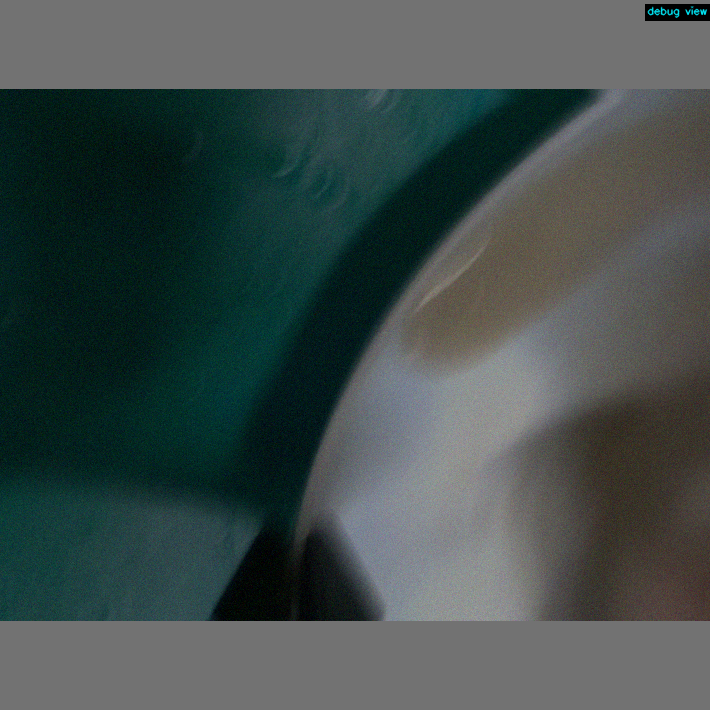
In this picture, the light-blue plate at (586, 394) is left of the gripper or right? Pretty sure it's right.
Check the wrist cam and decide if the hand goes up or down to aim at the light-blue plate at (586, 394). Up.
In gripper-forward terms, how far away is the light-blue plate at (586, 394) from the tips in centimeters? About 2.3 cm.
